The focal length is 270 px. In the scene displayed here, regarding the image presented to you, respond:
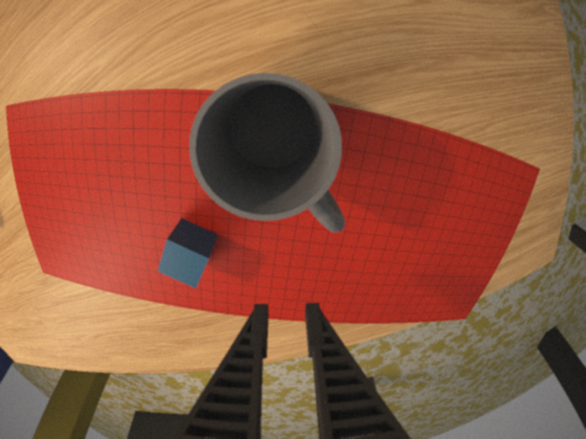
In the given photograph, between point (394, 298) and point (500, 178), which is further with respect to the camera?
point (394, 298)

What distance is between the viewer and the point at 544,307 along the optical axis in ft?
4.585

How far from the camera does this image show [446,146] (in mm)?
192

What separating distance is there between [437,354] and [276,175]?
185.7 centimetres

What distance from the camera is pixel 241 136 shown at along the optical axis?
0.183m

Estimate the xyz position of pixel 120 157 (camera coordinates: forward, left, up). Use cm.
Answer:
(18.7, 14.2, 5.1)

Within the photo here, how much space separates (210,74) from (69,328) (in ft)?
1.376

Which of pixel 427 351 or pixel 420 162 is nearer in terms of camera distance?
pixel 420 162

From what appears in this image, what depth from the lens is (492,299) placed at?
1254 mm

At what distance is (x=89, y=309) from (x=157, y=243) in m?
0.179

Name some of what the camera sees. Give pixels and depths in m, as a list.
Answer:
- mug (268, 149): 0.188 m
- cube (187, 252): 0.190 m

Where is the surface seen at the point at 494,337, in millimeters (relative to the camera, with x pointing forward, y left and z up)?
(1472, -1491, -876)

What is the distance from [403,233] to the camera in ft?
0.751

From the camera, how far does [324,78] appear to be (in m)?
0.169

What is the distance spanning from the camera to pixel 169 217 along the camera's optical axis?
21.4 centimetres

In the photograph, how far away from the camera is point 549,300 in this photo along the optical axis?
136.4 cm

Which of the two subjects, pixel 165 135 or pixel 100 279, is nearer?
pixel 165 135

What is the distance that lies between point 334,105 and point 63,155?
0.241 meters
